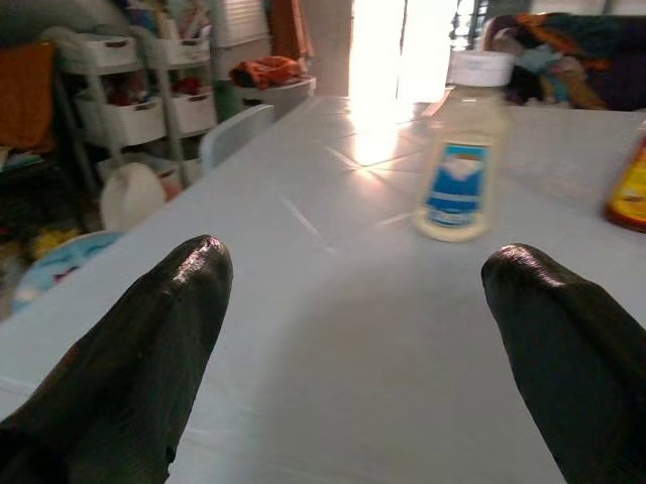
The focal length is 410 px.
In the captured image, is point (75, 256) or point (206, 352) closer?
point (206, 352)

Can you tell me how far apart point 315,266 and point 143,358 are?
8.38 inches

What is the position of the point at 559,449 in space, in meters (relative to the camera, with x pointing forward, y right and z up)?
(0.077, 0.045, -0.040)

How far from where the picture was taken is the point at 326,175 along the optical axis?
16.53 inches

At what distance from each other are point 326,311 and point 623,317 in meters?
0.176

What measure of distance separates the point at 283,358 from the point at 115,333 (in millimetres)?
146

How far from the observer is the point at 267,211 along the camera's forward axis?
34.9 centimetres

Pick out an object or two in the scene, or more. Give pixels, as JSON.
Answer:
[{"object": "clear bottle", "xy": [459, 166]}]

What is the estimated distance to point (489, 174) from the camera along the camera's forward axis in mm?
274

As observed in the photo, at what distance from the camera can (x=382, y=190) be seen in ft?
1.280

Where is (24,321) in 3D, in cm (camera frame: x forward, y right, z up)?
(23.0, -16.9, -4.8)

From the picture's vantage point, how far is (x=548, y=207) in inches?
13.73

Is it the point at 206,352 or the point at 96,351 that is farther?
the point at 206,352

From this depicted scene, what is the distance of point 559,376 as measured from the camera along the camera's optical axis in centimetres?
7.3

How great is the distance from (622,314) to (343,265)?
0.212 m

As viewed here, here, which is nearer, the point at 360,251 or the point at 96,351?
the point at 96,351

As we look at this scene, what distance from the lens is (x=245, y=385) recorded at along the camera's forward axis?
7.42 inches

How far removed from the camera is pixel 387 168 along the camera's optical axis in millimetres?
441
